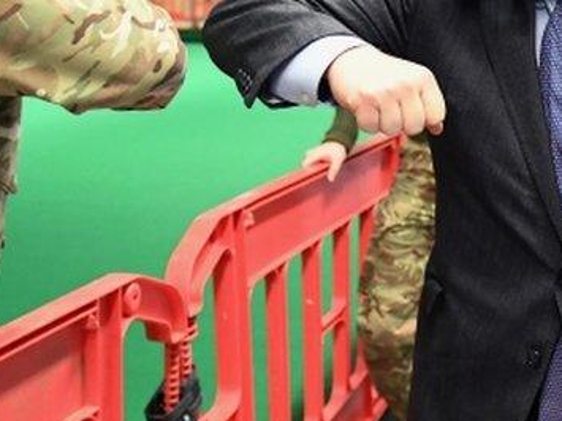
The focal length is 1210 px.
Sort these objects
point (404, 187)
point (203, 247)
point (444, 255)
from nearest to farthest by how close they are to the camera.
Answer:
point (444, 255) → point (203, 247) → point (404, 187)

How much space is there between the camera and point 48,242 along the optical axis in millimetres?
6823

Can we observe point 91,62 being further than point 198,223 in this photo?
No

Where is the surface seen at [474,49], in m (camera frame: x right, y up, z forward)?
(0.25, 0.21, 1.56)

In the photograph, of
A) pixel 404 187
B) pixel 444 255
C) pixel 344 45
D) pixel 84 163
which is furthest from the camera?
pixel 84 163

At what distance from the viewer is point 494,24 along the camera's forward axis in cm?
155

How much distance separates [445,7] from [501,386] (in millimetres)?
509

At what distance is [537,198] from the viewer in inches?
59.4

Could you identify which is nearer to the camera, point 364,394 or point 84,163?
point 364,394

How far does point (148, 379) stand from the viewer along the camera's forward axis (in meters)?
4.64

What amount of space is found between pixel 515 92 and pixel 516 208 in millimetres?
148

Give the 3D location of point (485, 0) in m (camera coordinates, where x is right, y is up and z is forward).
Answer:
(0.27, 0.28, 1.57)

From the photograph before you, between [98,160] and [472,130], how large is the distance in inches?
335

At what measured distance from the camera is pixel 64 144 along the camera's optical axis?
10.8 meters

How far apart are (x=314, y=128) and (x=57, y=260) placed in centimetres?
608

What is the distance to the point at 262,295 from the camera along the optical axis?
600cm

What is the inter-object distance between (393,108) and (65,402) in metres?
0.82

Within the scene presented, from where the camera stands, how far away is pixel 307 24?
1.50 m

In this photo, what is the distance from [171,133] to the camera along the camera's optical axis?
11466mm

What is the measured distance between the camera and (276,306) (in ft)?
10.2

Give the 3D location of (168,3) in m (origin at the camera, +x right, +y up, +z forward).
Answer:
(-2.64, 4.86, 28.55)

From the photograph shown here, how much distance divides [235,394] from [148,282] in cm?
70

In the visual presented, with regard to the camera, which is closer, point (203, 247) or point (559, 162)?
point (559, 162)
